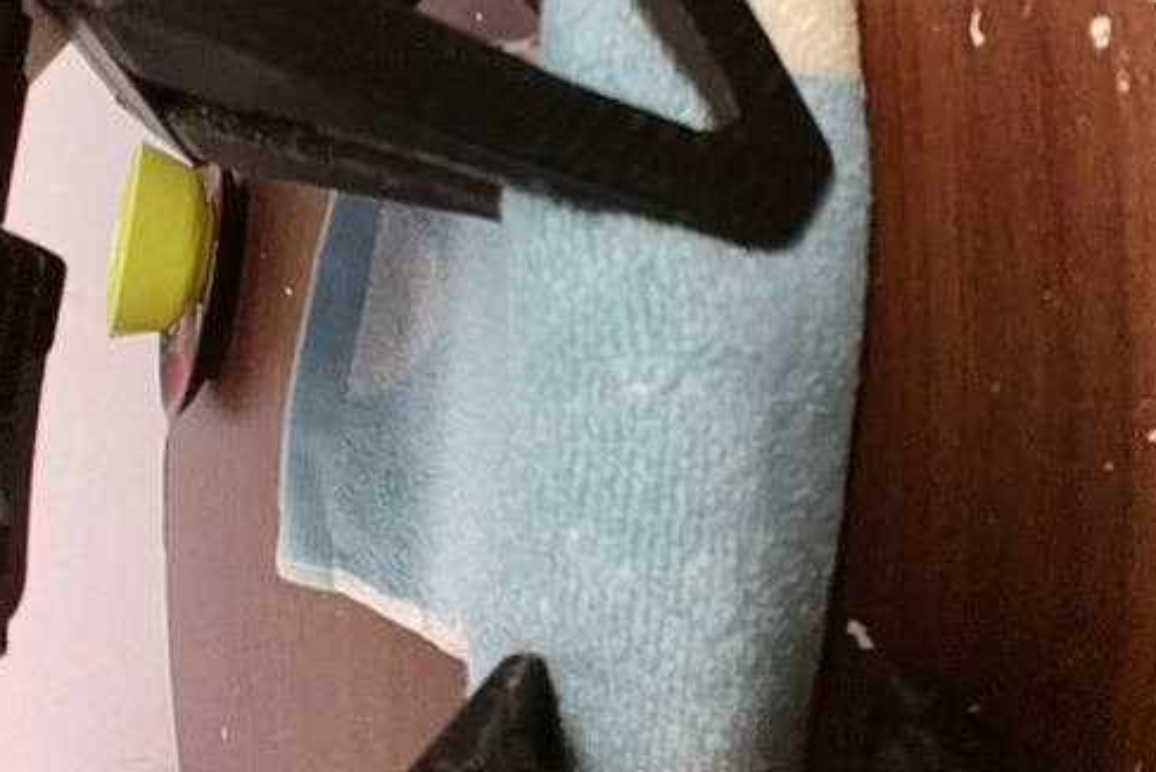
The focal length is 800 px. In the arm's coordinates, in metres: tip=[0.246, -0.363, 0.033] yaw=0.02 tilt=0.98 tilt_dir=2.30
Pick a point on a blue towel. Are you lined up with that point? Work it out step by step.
Blue towel: pixel (568, 424)
Where the gripper would land, going straight down: (706, 697)
Offset right in the image: about 0.000 m
Offset up in the image: about 0.034 m
Image right, in the arm's axes = (cos(yaw), sin(yaw)) = (cos(0.02), sin(0.02)) = (1.000, 0.020)
Image up, in the arm's axes = (-sin(yaw), cos(yaw)) = (-0.020, 1.000)
Move = offset right * image right + offset up * image up = 0.000 * (1.000, 0.020) + 0.034 * (-0.020, 1.000) = (-0.001, 0.034) m
Target = tip + move = (0.246, -0.363) + (-0.001, 0.034) = (0.245, -0.329) m
Length of the move = sqrt((-0.001)^2 + 0.034^2) = 0.034 m
Lined up (within 0.02 m)? 0.034 >= 0.02, so no
